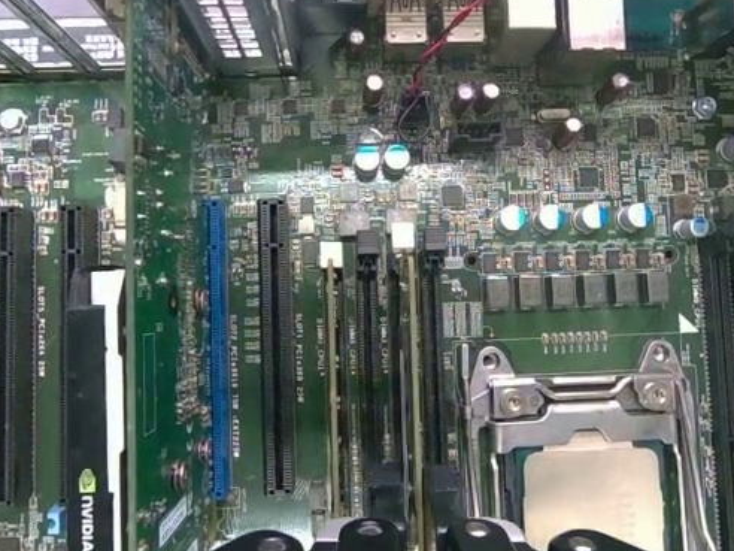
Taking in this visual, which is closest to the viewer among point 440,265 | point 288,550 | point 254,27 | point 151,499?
point 288,550

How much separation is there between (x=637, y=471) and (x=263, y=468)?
0.12m

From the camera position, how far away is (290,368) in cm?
18.6

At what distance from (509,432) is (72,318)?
0.417 ft

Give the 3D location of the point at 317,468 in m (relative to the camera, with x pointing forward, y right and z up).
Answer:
(0.186, -0.016, -0.060)

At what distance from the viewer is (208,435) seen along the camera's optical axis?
0.17 meters

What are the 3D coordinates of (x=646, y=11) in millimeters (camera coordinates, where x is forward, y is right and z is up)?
(188, 91, 86)

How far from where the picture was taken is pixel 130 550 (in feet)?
0.38

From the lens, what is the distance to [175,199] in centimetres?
14.5

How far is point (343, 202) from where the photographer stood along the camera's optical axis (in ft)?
0.63

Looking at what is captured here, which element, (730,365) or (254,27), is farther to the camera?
(730,365)

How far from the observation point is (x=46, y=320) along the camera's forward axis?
0.612 ft

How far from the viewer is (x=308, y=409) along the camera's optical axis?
0.614 feet

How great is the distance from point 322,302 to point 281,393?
31 millimetres

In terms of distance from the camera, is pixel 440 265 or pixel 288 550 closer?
pixel 288 550

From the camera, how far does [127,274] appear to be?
11.9 cm

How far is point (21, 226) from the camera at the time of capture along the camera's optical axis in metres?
0.18

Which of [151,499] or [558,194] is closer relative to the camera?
[151,499]

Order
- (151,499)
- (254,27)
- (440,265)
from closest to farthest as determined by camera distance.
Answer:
1. (151,499)
2. (254,27)
3. (440,265)

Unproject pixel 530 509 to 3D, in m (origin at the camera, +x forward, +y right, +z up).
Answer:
(0.182, 0.050, -0.072)

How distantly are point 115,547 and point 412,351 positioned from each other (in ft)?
0.31

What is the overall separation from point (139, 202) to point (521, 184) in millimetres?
122

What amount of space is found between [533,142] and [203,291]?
116 millimetres
